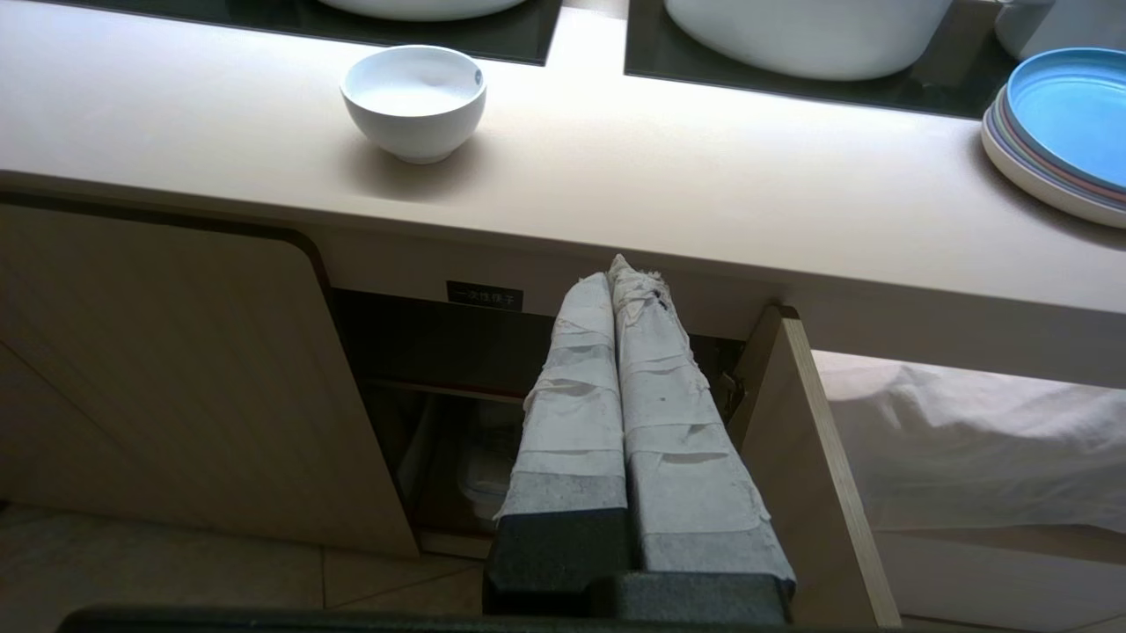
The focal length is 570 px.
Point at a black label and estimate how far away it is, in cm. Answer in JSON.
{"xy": [484, 295], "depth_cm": 49.4}
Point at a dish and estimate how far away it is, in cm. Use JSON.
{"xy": [413, 101], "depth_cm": 49.6}
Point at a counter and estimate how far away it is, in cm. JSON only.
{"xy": [616, 177], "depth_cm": 48.3}
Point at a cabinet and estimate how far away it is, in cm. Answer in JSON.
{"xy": [431, 413], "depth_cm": 108.6}
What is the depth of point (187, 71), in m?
0.535
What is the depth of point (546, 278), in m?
0.460
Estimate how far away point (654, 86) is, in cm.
58.1
